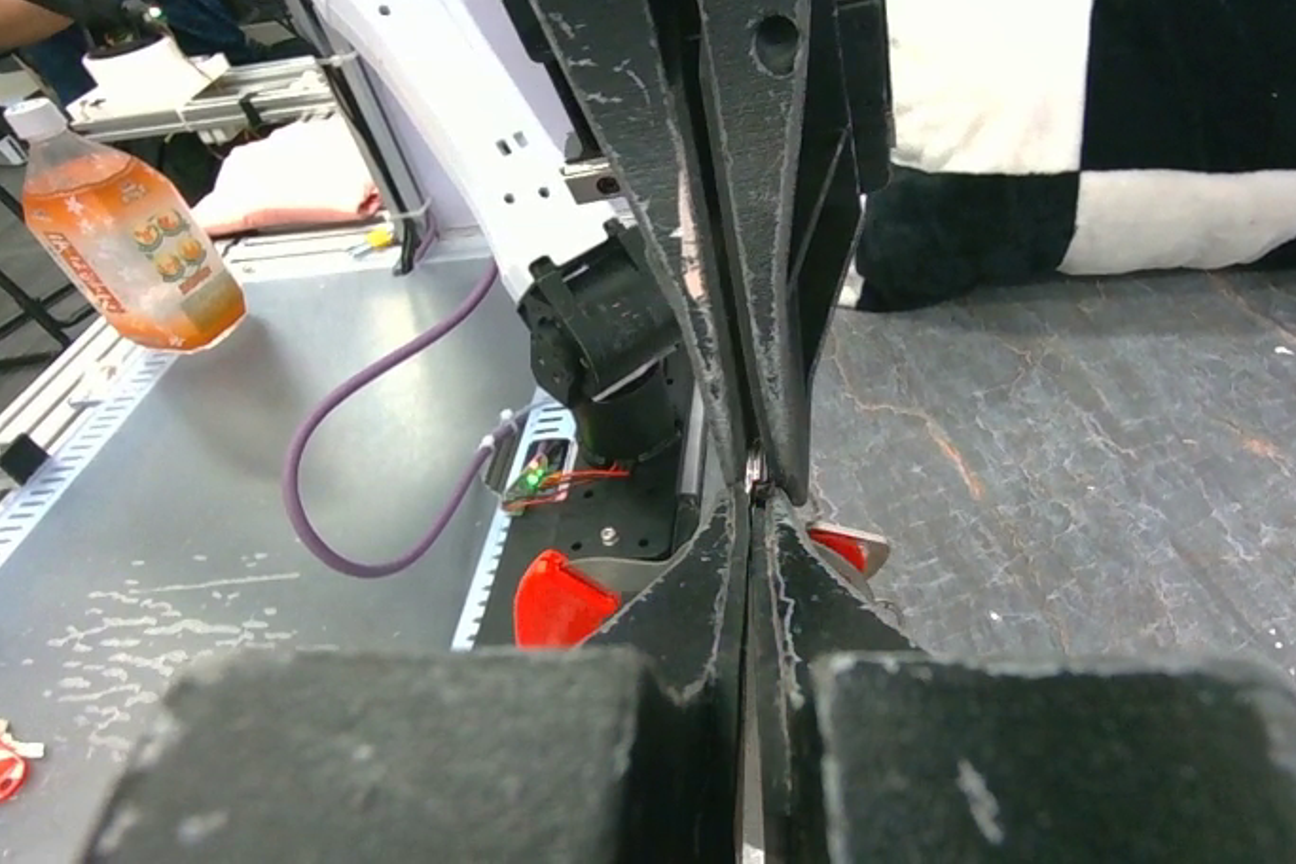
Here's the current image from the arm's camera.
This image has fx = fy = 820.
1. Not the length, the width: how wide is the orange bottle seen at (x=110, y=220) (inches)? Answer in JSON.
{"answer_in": 4.1}
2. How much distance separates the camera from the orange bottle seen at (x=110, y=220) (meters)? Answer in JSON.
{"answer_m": 0.601}
